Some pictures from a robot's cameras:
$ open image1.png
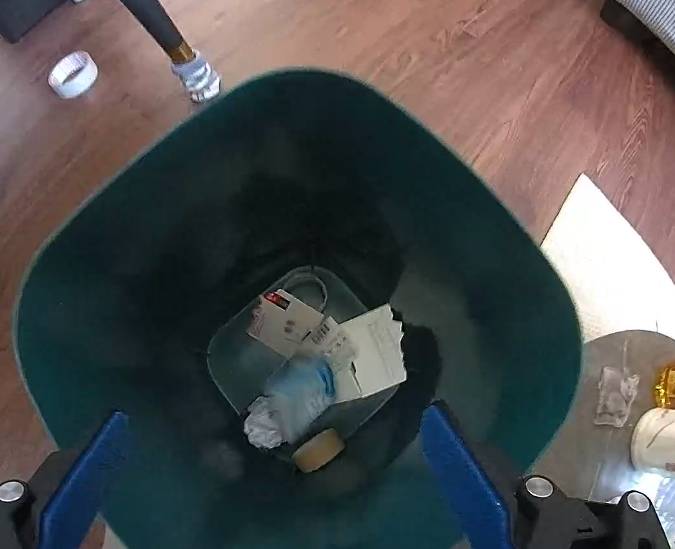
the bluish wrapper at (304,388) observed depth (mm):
352
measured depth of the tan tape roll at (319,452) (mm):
358
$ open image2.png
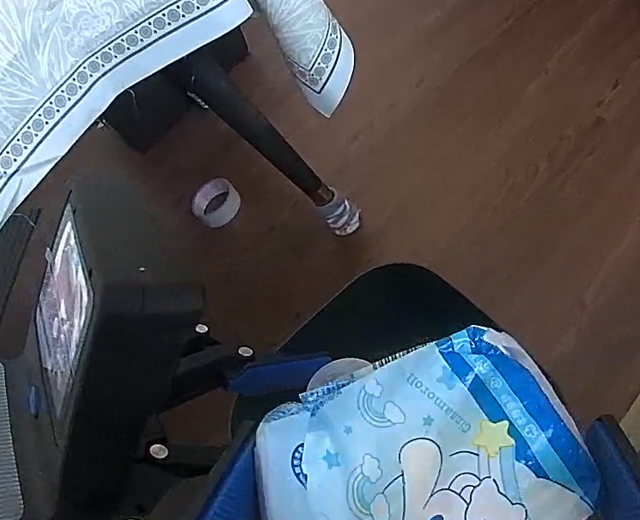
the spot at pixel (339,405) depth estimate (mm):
112
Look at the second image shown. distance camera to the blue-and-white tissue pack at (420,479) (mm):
97
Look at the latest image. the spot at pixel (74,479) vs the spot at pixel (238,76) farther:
spot at pixel (238,76)
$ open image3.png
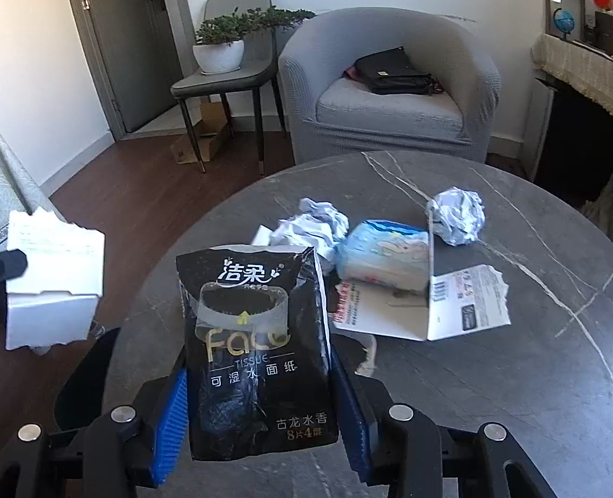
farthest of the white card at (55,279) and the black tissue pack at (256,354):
white card
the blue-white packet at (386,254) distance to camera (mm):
216
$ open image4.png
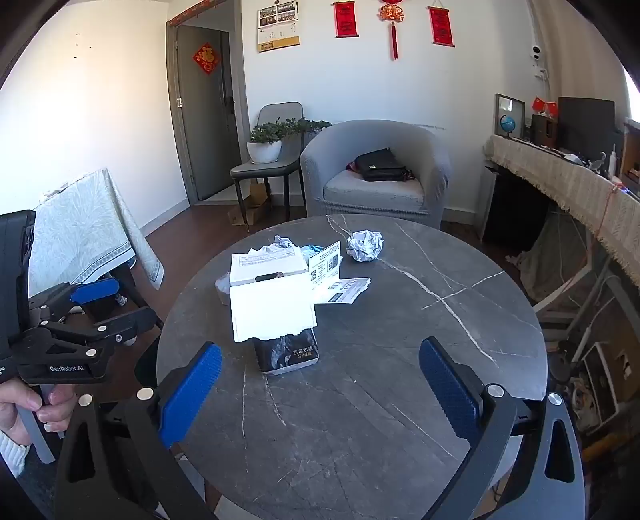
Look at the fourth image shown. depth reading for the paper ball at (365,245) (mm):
325
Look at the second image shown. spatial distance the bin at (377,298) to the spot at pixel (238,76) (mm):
885
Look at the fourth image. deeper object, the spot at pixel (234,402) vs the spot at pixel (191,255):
spot at pixel (191,255)
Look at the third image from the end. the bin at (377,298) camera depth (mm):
455
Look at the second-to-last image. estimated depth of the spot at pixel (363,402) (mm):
86
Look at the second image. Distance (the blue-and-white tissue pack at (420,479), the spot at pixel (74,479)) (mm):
99
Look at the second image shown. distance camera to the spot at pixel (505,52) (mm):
904
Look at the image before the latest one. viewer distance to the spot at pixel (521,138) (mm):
1358
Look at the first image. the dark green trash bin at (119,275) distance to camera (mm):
213
